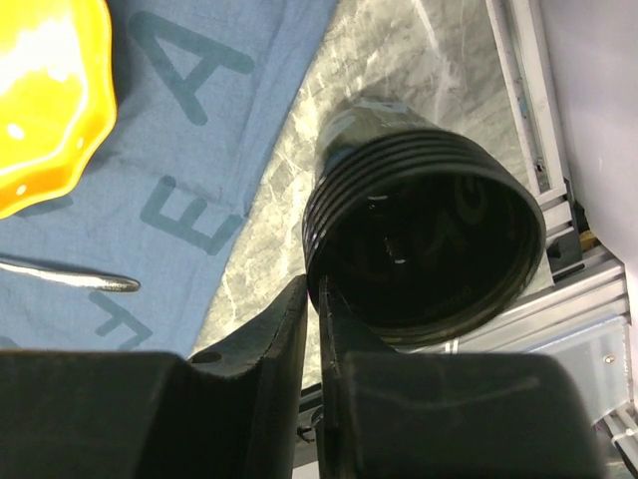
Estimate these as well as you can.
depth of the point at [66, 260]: 26.7 centimetres
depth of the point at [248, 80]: 21.2 centimetres
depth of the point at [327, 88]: 22.3 centimetres
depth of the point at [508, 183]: 13.3 centimetres
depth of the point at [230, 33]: 19.8 centimetres
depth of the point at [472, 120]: 24.4 centimetres
